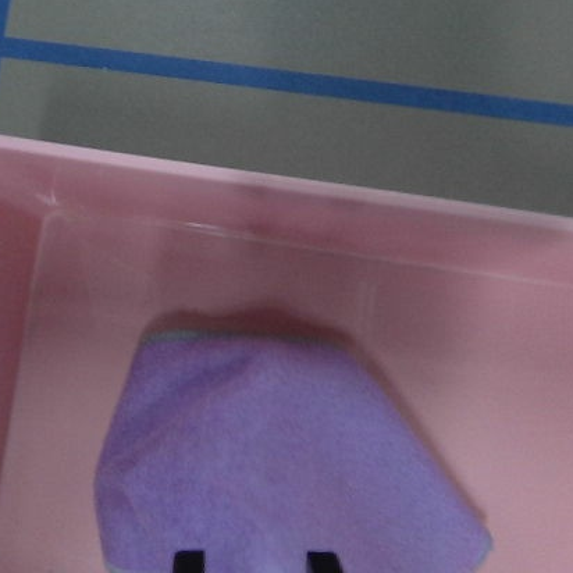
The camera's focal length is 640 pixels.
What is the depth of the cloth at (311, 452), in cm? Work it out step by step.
Actual size ≈ 13.7 cm
Opposite edges: (103, 452), (427, 452)
Apparent size = 427 - 103 = 324 px
Depth = focal length · actual size / apparent size = 640 · 13.7 / 324 = 27.1 cm
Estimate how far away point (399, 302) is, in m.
0.296
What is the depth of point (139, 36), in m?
0.315
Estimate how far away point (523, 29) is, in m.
0.308
